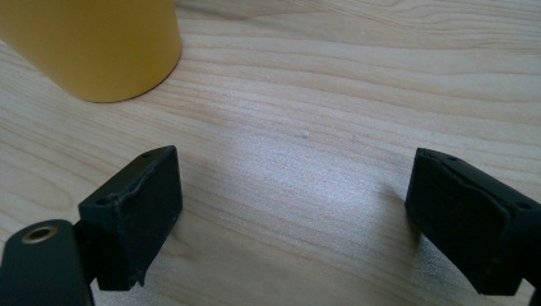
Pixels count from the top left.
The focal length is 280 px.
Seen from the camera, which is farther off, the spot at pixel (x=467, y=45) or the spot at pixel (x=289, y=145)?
The spot at pixel (x=467, y=45).

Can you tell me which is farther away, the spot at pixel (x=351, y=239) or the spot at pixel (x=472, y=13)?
The spot at pixel (x=472, y=13).

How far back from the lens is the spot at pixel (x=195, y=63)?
0.132 m.

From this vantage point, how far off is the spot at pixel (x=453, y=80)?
0.128 m.

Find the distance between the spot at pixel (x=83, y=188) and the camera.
0.104 m.

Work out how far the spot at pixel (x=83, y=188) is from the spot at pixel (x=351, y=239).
0.100 m.

